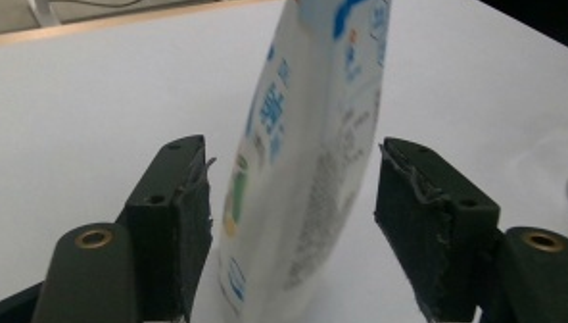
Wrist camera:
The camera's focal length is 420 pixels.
what is distance of pixel 357,227 to the camera -> 251 millimeters
Give the depth of pixel 542,108 relative to the camera. -> 394 millimeters
Find which of pixel 58,206 and pixel 219,149 lies farther from the camera. -> pixel 219,149
Which of pixel 390,110 and pixel 503,262 is at the greater distance from the camera? -> pixel 390,110
How far apart are pixel 390,110 and pixel 219,149 in real space, point to point? -> 150 millimeters
